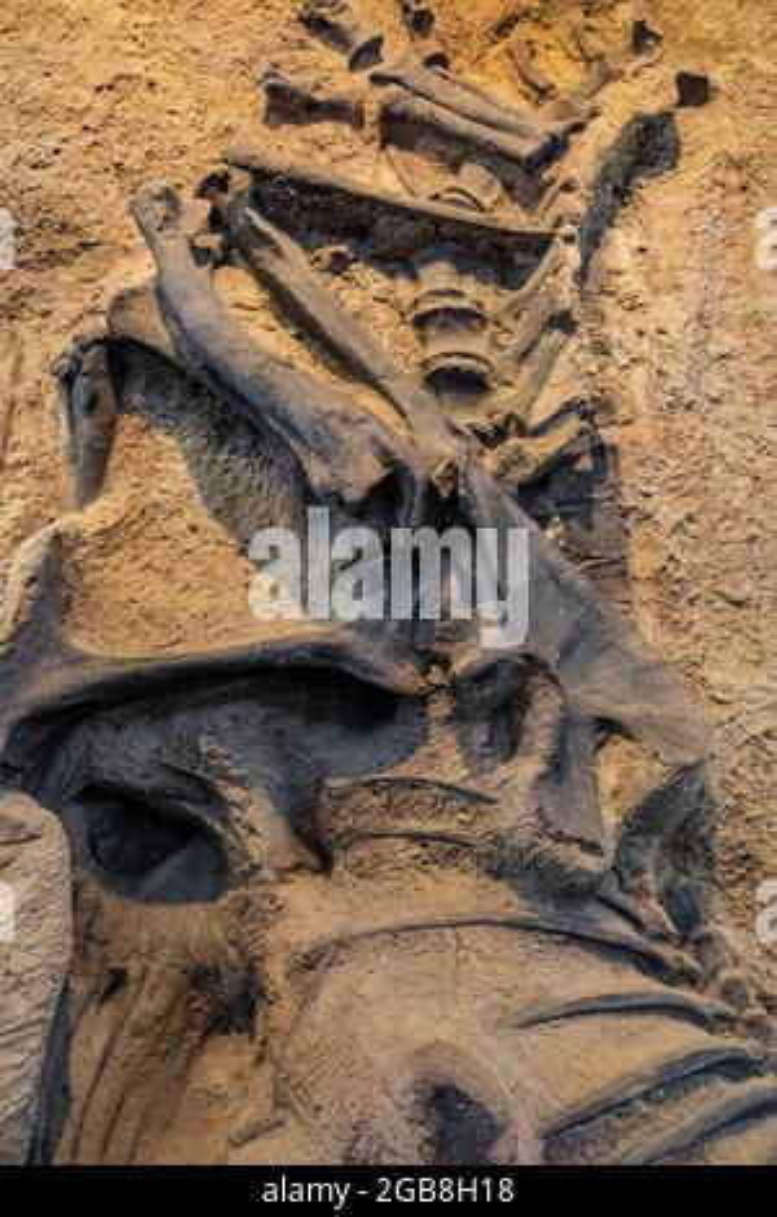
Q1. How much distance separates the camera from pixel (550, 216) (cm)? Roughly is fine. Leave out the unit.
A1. 216

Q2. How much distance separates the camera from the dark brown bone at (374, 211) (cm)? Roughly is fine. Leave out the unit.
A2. 209

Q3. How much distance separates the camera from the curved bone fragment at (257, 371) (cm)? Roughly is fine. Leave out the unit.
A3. 185

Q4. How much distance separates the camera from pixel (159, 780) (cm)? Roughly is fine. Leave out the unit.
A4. 181

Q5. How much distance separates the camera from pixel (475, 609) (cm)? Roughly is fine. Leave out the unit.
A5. 183

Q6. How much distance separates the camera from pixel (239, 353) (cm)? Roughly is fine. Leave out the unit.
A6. 186

